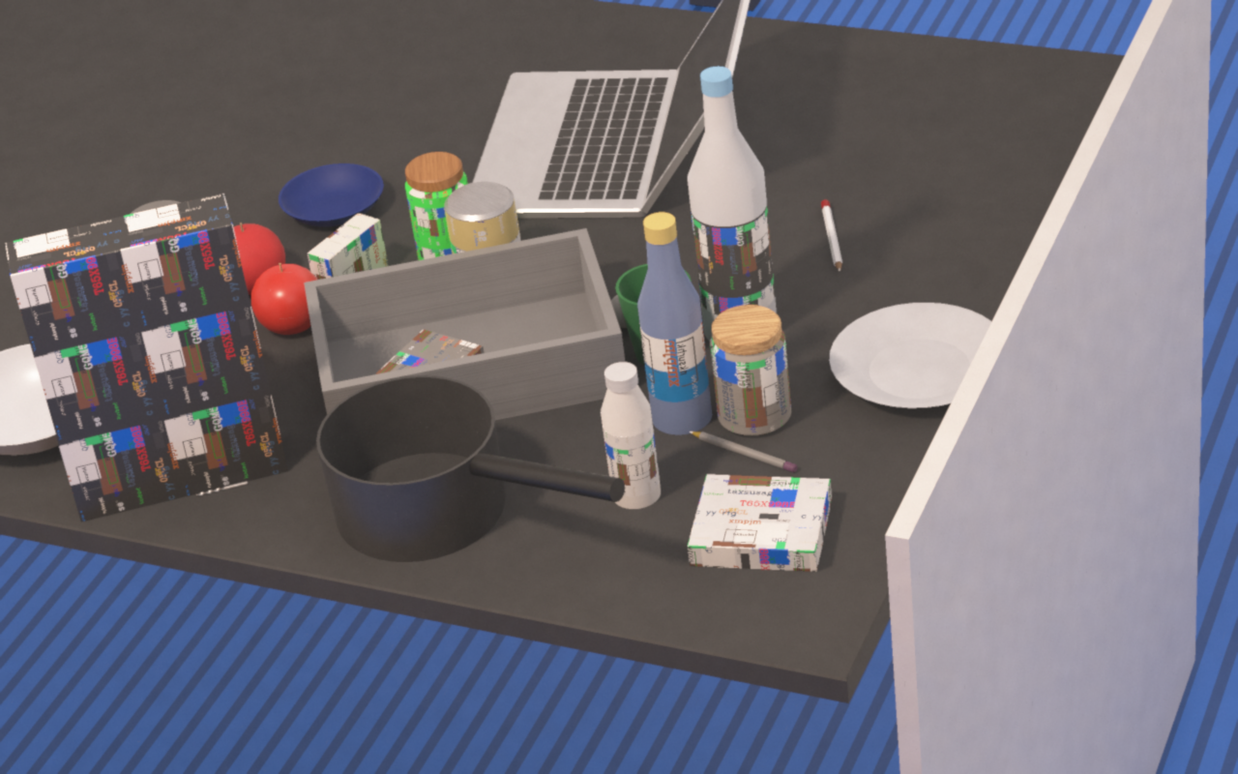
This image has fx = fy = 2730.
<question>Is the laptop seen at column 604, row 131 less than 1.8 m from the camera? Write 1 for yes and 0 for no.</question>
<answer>0</answer>
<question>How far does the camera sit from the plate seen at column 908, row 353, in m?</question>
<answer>roughly 2.74 m</answer>
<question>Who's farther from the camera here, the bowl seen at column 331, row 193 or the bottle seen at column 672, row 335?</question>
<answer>the bowl</answer>
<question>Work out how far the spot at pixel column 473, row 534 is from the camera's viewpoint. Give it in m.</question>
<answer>roughly 2.58 m</answer>
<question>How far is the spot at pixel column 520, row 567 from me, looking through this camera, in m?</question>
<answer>roughly 2.55 m</answer>
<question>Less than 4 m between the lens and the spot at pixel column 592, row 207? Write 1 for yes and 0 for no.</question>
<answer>1</answer>
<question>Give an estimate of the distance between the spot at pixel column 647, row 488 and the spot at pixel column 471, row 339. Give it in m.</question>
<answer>roughly 0.35 m</answer>
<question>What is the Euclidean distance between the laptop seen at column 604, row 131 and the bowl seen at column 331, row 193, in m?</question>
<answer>roughly 0.32 m</answer>
